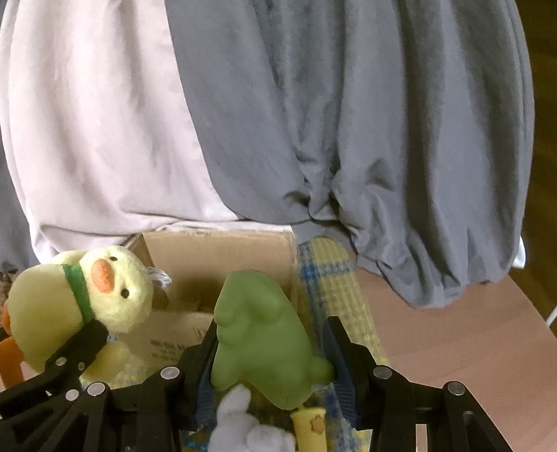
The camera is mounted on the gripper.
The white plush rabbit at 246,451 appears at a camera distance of 17.7cm.
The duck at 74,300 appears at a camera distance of 10.9cm.
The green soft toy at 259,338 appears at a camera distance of 8.7cm.
